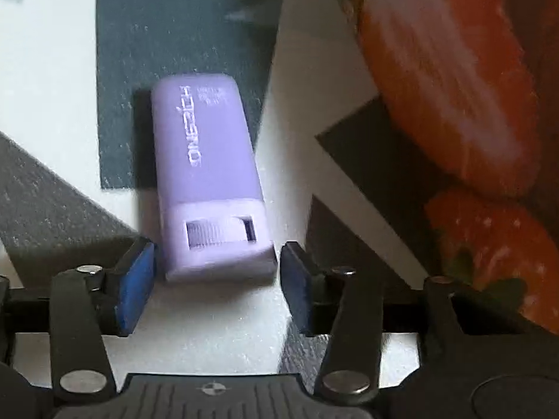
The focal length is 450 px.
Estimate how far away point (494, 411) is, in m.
0.046
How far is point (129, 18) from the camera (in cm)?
23.0
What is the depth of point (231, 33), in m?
0.235
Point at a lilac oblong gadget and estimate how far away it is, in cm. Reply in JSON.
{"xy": [216, 233], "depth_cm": 14.1}
